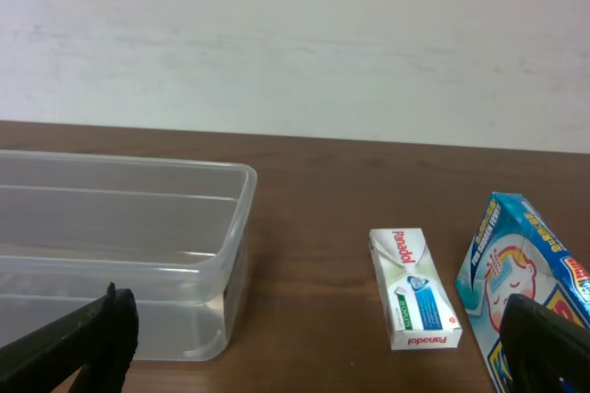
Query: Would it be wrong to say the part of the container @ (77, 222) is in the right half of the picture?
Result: yes
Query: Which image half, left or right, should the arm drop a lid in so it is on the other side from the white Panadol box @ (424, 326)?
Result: left
